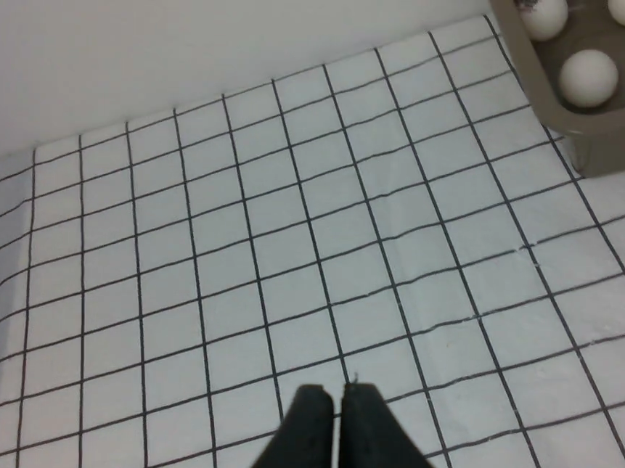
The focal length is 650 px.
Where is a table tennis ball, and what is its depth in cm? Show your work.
Location: (588, 80)
Edges: (568, 58), (608, 98)
Apparent size = sqrt((608 - 568)^2 + (98 - 58)^2) = 57 px
Actual size: about 4.0 cm
Distance = focal length * actual size / apparent size = 650 * 4.0 / 57 = 45.6 cm
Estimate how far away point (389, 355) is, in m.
0.426
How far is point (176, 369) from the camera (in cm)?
46.1
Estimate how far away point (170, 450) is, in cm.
43.2
